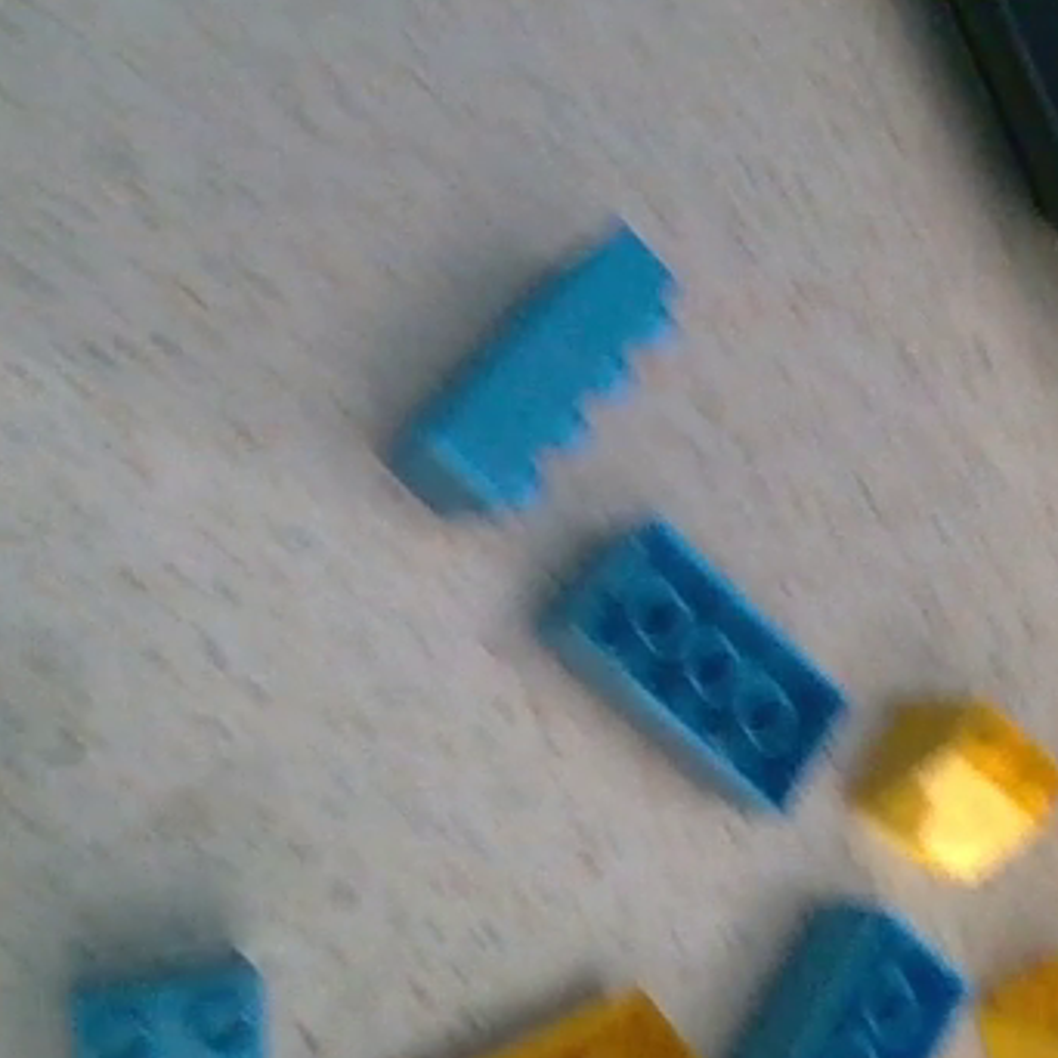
Before I go further, how long is the blue brick seen at 654,629?
(A) 2.6 inches (B) 1.5 inches (C) 4.5 inches (D) 0.9 inches
A
Jaw opening for the blue brick seen at 654,629?
(A) 1.4 inches (B) 0.4 inches (C) 0.2 inches (D) 0.7 inches
A
How far away does the blue brick seen at 654,629 sit from the point where this was shot?
(A) 4.6 inches (B) 10.0 inches
B
